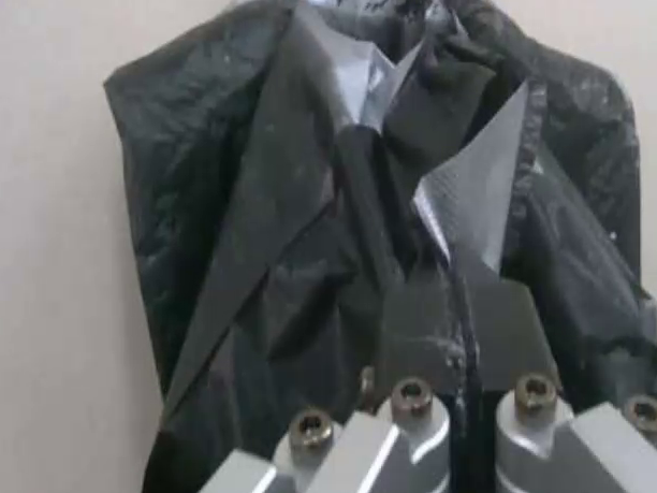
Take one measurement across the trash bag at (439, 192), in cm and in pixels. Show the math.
Real size ~ 26.9 cm
Opposite edges: (136, 258), (638, 150)
Apparent size = sqrt((638 - 136)**2 + (258 - 150)**2) = 513 px
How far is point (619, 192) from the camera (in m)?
0.296
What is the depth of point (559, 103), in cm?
29.5
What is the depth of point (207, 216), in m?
0.246
